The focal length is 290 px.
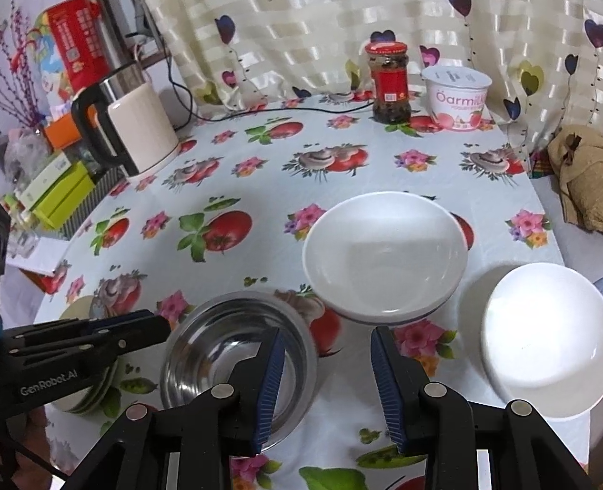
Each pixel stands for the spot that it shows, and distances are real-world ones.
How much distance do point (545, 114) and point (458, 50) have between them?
22.3 centimetres

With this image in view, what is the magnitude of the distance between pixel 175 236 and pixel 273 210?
142mm

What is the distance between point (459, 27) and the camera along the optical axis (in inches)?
14.63

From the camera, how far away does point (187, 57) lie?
1.618 feet

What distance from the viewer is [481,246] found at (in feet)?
0.81

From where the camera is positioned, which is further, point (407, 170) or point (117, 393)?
point (407, 170)

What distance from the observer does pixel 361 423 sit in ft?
0.58

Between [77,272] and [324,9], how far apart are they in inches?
25.32

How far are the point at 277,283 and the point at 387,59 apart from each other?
0.35 meters

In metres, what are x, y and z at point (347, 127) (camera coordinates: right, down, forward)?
(0.075, -0.196, 0.459)

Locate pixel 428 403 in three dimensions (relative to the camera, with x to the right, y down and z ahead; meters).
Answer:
(0.034, 0.043, 0.066)

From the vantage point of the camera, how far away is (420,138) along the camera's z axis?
0.40 metres

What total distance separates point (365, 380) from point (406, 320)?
0.244ft

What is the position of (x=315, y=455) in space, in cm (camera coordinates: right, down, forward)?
(0.7, 14.9, 16.9)

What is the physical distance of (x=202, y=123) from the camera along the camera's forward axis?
670mm

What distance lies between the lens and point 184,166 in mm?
517

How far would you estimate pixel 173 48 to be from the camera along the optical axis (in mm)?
468

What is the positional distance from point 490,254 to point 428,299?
5.27 inches

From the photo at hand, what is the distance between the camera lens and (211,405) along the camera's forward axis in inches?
2.70

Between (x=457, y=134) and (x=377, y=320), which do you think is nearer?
(x=377, y=320)

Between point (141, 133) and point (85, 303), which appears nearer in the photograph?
point (85, 303)

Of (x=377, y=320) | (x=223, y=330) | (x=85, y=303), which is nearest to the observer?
(x=377, y=320)

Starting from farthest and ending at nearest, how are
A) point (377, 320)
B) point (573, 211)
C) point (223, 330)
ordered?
1. point (573, 211)
2. point (223, 330)
3. point (377, 320)
